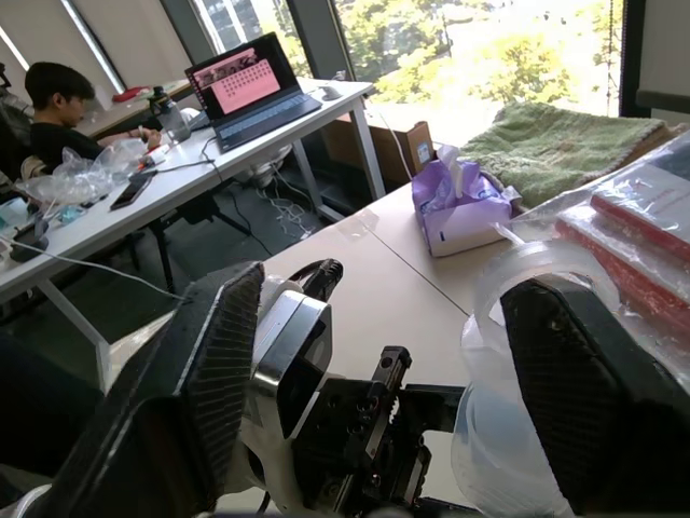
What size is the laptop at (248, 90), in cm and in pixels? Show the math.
Real size: about 32.7 cm
Endpoints: (205, 111), (291, 71)
Size in pixels = sqrt((291 - 205)^2 + (111 - 71)^2) = 95 px
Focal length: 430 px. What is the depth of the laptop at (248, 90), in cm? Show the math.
Distance from the camera = focal length * real size / size in pixels = 430 * 32.7 / 95 = 148.0 cm
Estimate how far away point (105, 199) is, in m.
1.332
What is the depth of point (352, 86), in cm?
137.8
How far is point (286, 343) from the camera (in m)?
0.138
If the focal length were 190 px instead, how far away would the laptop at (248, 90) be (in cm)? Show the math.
Distance from the camera = focal length * real size / size in pixels = 190 * 32.7 / 95 = 65.4 cm
